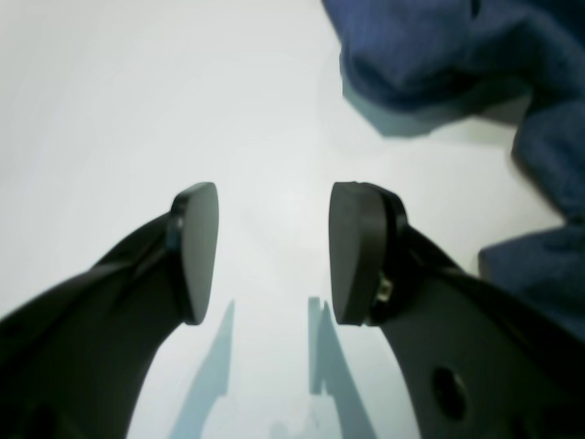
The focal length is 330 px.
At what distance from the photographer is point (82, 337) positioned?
0.060 m

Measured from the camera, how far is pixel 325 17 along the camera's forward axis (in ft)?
0.850

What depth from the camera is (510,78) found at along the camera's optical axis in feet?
0.732

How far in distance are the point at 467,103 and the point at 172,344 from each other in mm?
238

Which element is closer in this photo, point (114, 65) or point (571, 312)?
point (571, 312)

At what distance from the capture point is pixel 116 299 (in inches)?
2.68

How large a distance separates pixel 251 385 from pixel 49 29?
33.4 cm

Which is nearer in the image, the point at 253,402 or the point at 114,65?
the point at 253,402

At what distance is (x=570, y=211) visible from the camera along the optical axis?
0.186 meters

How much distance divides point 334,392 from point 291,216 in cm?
10.0

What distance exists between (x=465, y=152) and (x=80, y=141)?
0.266 m

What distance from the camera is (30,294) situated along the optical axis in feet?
0.663

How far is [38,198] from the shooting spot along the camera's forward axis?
0.741 feet

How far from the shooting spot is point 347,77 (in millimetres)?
231

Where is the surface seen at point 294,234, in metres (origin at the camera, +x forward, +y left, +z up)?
(0.201, -0.001, -0.009)

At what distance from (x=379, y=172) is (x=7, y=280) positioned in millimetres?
248

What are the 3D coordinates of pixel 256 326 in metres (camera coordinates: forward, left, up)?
(0.185, 0.020, -0.060)

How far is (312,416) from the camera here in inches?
6.58

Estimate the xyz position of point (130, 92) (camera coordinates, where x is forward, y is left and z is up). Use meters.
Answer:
(0.251, 0.123, 0.096)

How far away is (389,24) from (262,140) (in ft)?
0.328
